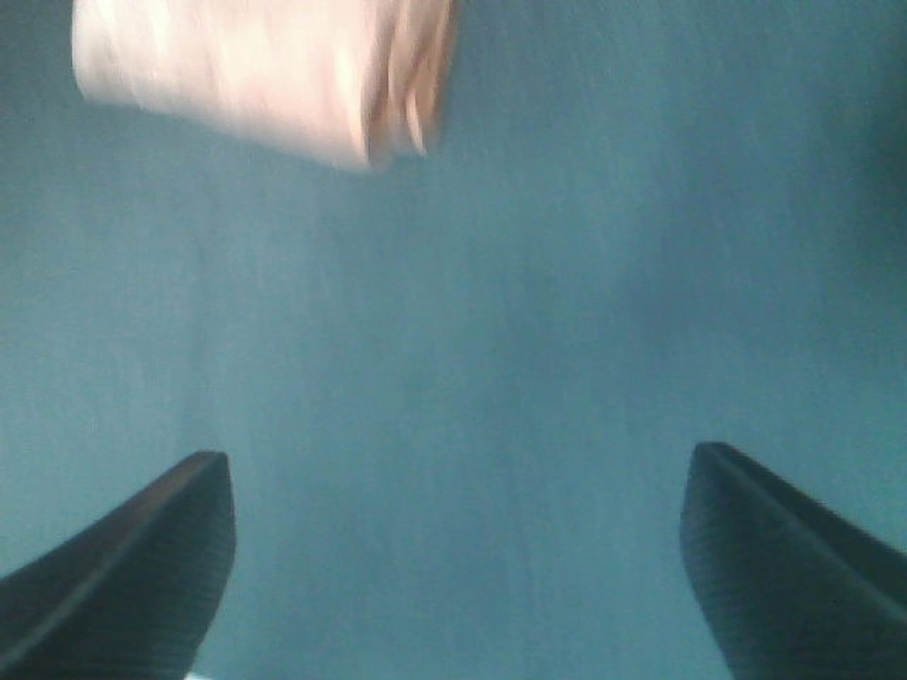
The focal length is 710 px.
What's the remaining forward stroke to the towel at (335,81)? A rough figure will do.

It's 22 centimetres.

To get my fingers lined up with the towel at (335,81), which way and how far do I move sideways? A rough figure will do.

Approximately 5 centimetres left.

